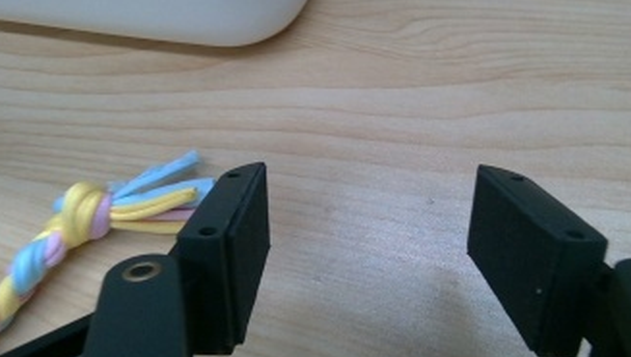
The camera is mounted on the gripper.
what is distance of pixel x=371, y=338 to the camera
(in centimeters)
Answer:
about 11.3 cm
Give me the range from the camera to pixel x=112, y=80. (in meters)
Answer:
about 0.179 m
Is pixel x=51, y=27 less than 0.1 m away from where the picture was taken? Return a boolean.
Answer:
false
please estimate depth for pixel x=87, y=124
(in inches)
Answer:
about 6.6 in
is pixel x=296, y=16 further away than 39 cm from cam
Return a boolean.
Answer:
false
